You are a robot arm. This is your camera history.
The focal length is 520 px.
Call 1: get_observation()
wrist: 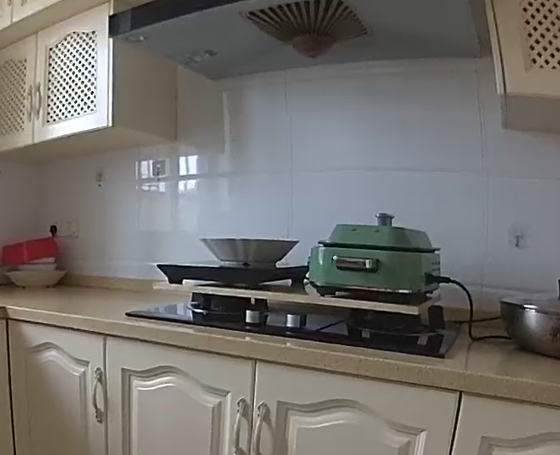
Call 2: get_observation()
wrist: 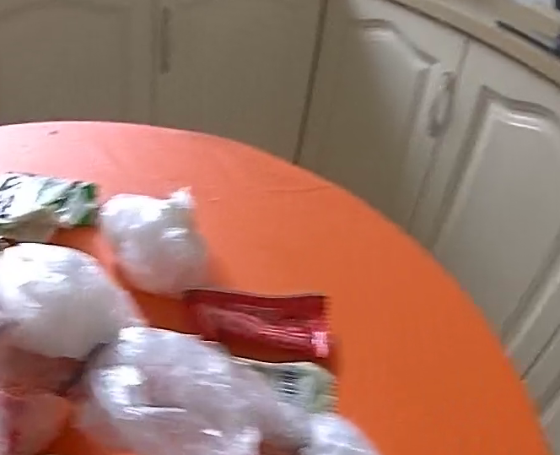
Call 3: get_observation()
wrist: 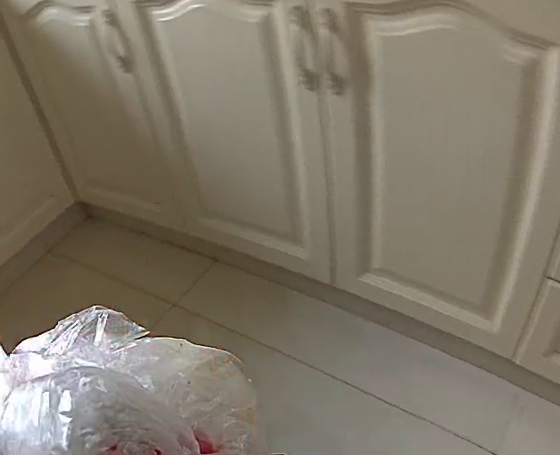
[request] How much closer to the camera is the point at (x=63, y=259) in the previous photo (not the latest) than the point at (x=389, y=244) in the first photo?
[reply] 0.91m
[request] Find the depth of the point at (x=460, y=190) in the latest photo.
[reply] 0.83m
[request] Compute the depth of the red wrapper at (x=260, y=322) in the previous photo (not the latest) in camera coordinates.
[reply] 0.26m
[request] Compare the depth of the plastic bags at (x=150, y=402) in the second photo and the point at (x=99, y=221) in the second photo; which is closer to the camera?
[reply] The plastic bags at (x=150, y=402) in the second photo
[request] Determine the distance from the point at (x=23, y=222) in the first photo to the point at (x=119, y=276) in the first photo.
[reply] 0.56m
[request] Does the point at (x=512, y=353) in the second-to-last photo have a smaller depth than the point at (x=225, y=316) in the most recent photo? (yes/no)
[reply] Yes
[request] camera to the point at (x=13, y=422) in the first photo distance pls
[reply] 1.38m
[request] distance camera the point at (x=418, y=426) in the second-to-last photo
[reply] 0.24m
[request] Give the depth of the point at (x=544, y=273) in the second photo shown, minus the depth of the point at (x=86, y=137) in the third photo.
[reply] -0.36m
